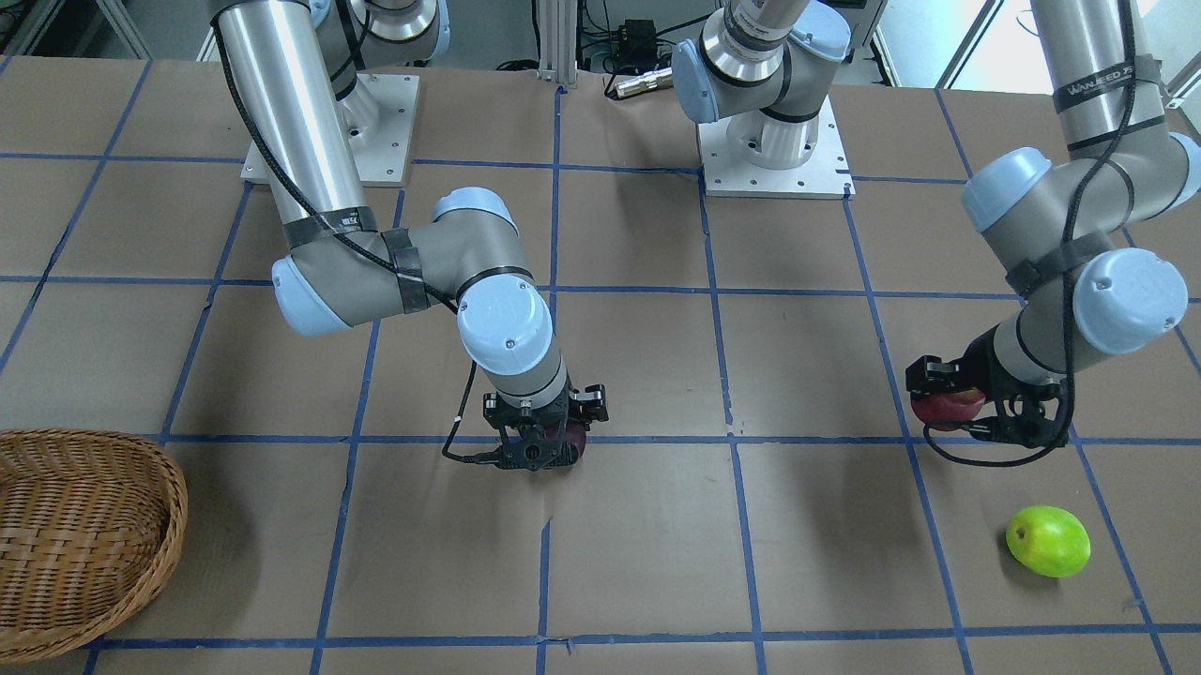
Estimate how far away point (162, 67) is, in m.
1.16
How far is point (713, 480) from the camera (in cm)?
83.4
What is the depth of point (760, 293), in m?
0.99
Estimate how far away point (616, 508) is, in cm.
81.1
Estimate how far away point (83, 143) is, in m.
1.07
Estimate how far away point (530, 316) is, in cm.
53.9
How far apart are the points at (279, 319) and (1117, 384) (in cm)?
120.2
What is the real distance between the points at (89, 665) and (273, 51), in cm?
66.7
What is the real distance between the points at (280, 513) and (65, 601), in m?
0.22
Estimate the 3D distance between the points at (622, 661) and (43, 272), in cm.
97.0
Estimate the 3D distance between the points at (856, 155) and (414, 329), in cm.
80.3
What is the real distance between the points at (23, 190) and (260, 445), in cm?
61.8
